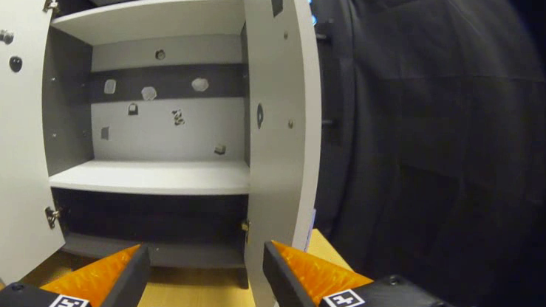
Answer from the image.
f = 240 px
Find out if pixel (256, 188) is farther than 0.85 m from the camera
no
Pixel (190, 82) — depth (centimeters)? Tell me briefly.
Measured from the camera, pixel (190, 82) is 63.8 cm away.
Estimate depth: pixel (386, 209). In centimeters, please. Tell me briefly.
The range from the camera to pixel (386, 209) is 92.3 cm.
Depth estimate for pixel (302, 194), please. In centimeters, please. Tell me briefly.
Pixel (302, 194) appears at a camera distance of 20.9 cm.
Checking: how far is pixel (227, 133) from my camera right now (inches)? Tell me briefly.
Pixel (227, 133) is at a depth of 27.3 in.
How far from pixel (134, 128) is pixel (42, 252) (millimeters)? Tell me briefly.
The distance from pixel (42, 252) to pixel (134, 128) is 501 mm.
